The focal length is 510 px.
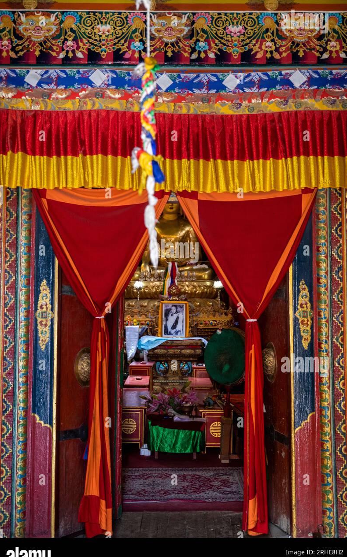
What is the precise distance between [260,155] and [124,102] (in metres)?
1.09

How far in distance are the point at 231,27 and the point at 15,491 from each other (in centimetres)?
379

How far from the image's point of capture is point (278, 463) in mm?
4038

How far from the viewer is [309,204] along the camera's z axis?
3.86 meters

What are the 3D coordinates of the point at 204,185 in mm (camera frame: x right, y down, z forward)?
(230, -686, 3777)

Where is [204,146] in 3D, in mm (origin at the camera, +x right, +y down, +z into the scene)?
(235, -987, 3801)

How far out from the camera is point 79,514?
3819 mm

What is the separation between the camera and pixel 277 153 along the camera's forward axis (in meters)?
3.79

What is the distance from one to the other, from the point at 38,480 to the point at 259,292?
2.15 m

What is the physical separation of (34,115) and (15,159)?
13.9 inches

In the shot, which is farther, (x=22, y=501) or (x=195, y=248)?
(x=195, y=248)

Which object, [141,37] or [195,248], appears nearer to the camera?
[141,37]

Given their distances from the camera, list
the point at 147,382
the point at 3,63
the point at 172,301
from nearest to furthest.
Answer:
the point at 3,63 < the point at 147,382 < the point at 172,301

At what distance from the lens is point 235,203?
12.8 ft

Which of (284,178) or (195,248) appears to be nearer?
(284,178)

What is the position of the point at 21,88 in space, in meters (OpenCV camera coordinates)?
(-1.12, -1.40, 3.76)

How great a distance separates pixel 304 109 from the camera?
3.79 m

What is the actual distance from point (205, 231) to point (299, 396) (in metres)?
1.43

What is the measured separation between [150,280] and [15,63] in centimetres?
748

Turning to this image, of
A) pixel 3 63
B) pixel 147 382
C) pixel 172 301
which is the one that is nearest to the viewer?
pixel 3 63

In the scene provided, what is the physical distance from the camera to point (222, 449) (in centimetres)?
571

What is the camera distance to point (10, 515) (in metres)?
3.78

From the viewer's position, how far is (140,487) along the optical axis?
503 centimetres
